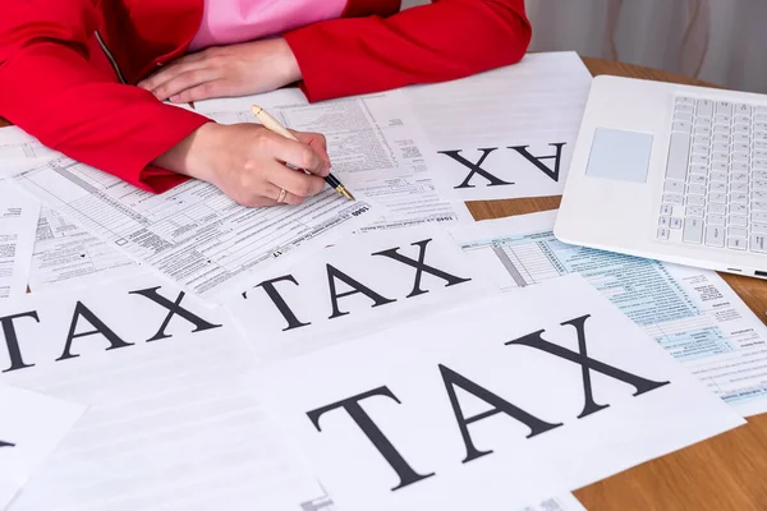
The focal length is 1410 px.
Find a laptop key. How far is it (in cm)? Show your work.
Position in the image: (678, 156)
Endpoints: (675, 179), (681, 133)
Span in the image = √((681 - 675)² + (179 - 133)²) = 46 px
True span ≈ 4.3 cm
Depth = focal length × true span / span in the image = 1410 × 4.3 / 46 = 131.8 cm
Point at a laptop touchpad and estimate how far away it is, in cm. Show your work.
Position in the image: (619, 155)
Endpoints: (588, 157), (650, 153)
Span in the image = √((650 - 588)² + (157 - 153)²) = 62 px
True span ≈ 5.7 cm
Depth = focal length × true span / span in the image = 1410 × 5.7 / 62 = 129.6 cm
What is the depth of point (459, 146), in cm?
135.0
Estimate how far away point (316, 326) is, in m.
1.122
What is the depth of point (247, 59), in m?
1.428
